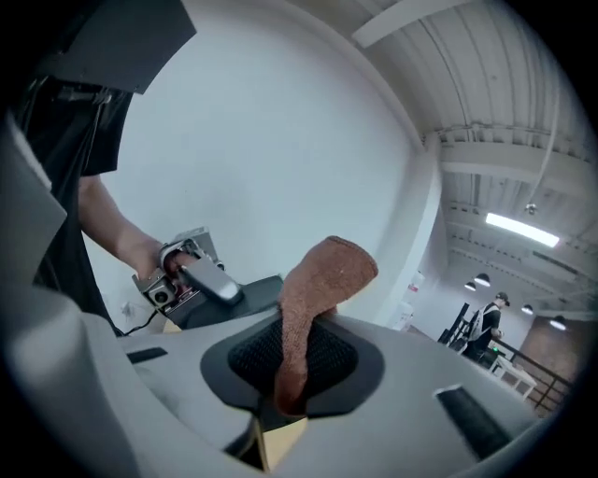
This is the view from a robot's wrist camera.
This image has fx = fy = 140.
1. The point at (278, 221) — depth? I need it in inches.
~30.4 in
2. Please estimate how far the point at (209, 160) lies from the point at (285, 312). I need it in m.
~0.729 m
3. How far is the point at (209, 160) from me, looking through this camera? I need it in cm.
~54.0 cm
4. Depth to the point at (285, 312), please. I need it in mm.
~91 mm
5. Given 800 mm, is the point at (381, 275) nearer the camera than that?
No
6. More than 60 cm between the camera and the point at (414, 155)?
Yes
